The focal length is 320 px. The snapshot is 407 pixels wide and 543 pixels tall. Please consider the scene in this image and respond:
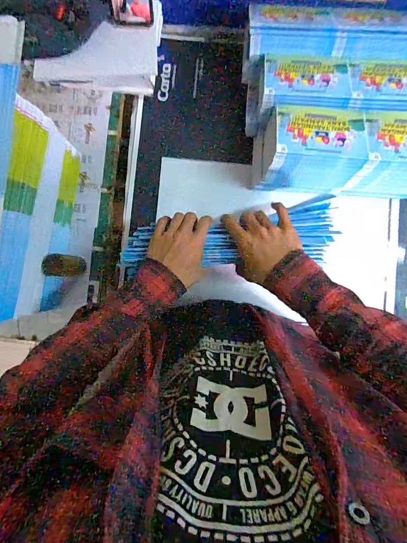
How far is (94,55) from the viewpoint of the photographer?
1.985ft

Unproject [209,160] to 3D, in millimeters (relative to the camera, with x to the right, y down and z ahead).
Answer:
(11, -252, 705)

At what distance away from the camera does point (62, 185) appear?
59.3 cm

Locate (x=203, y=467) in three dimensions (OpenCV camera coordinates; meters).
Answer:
(-0.001, 0.143, 0.254)

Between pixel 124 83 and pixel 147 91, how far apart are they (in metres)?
0.05

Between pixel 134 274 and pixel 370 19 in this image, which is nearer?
pixel 134 274

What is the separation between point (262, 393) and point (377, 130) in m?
0.49

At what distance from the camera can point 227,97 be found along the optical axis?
0.70 metres

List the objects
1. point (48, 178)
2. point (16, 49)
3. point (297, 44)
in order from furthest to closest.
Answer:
1. point (297, 44)
2. point (48, 178)
3. point (16, 49)

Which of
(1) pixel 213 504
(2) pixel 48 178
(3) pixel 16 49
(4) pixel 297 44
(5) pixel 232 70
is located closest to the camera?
(1) pixel 213 504

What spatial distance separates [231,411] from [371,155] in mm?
467

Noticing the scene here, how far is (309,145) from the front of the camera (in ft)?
1.77

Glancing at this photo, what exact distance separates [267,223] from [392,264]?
37.5 centimetres

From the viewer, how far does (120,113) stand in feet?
2.15

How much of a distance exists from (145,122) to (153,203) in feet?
0.60

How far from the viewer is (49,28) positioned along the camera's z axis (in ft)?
1.80

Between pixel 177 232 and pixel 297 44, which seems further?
pixel 297 44

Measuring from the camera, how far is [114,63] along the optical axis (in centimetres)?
62.1

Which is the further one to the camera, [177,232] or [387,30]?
[387,30]

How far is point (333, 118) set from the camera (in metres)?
0.57

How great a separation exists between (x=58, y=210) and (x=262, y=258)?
396 millimetres

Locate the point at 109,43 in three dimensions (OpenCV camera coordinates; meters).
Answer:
(-0.189, -0.459, 0.599)

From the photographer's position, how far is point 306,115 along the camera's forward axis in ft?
1.86
